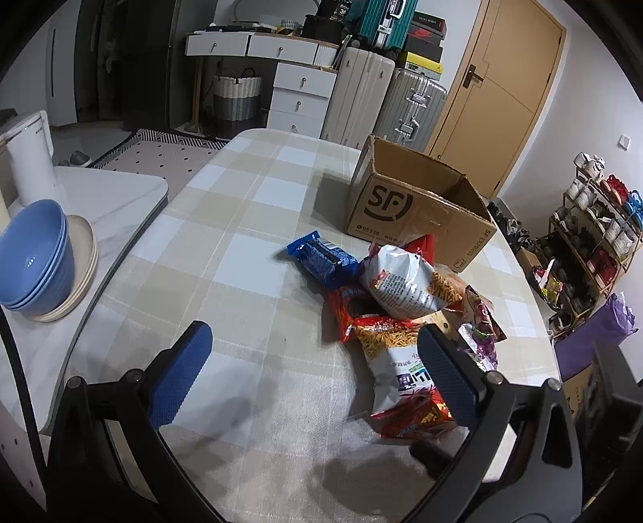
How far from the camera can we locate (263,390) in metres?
0.17

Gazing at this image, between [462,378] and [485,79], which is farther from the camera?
[485,79]

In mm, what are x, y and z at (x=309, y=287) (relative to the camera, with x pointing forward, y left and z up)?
(257, 7, -37)

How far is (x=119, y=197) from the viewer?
438 mm

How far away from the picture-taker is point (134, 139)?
154.8cm

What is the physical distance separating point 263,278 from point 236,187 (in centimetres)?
18.0

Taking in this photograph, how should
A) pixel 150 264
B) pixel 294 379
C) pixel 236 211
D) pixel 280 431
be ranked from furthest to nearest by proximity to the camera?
pixel 236 211 → pixel 150 264 → pixel 294 379 → pixel 280 431

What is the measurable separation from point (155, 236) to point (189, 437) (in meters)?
0.22

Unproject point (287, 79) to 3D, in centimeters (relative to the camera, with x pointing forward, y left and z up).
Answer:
(138.9, 19.8, 118.0)

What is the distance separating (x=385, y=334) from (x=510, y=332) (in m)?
0.22

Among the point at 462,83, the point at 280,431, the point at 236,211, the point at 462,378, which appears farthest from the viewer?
the point at 462,83

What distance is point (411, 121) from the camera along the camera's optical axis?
57.51 inches

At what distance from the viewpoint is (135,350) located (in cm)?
15.9

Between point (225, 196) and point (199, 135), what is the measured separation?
178.5 centimetres

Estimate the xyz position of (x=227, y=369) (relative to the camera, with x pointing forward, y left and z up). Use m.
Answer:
(0.175, 0.072, -0.096)

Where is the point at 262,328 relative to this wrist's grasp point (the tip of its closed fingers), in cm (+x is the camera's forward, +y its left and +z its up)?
(8.0, 4.8, -3.4)

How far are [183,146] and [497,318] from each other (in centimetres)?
202.5

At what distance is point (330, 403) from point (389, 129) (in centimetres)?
176.2

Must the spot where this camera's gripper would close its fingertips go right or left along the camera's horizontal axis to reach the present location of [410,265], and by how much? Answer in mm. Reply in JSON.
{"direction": "right", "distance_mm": 78}

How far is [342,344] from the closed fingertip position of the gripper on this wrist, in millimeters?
102

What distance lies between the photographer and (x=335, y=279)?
0.24 metres

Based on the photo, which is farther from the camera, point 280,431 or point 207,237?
point 207,237

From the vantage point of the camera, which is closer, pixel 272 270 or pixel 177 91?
pixel 272 270

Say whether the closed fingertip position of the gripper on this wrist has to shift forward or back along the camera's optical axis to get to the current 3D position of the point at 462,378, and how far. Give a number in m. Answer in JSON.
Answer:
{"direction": "back", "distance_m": 0.069}

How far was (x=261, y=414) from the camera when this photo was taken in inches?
6.15

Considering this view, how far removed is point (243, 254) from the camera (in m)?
0.27

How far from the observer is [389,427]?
15.9cm
